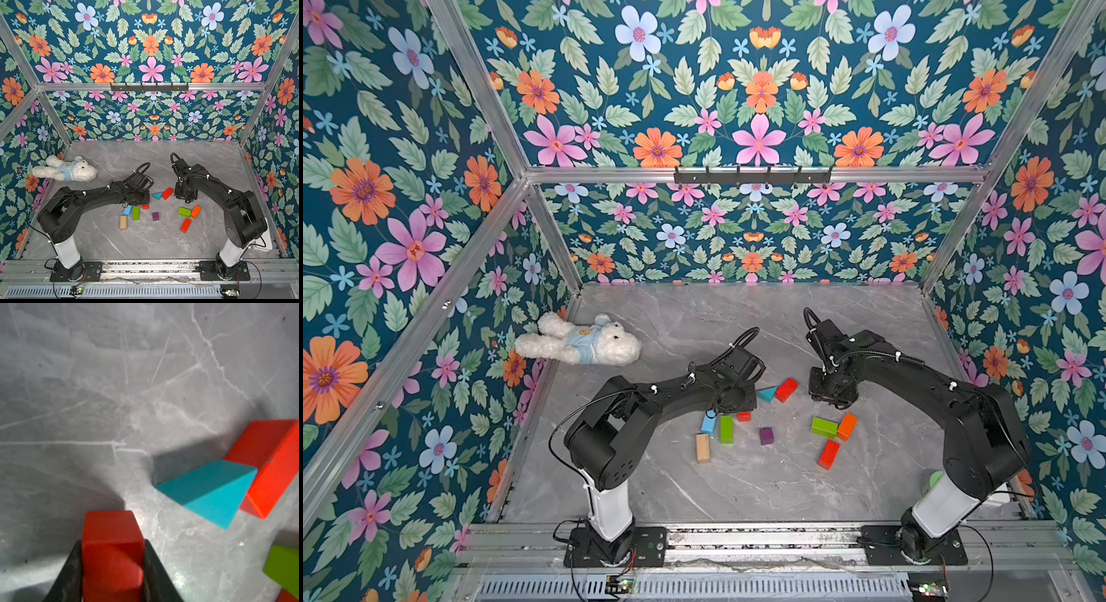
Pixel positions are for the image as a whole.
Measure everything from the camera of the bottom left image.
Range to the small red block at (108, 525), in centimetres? Roughly 8.4 centimeters.
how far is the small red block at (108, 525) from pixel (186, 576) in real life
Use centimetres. Roughly 9.7 centimeters.
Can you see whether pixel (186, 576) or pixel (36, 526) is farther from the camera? Pixel (186, 576).
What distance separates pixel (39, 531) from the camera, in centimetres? Roughly 8.5 centimeters.
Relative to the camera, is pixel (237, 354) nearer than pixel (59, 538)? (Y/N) N.
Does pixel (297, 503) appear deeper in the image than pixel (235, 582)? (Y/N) Y.
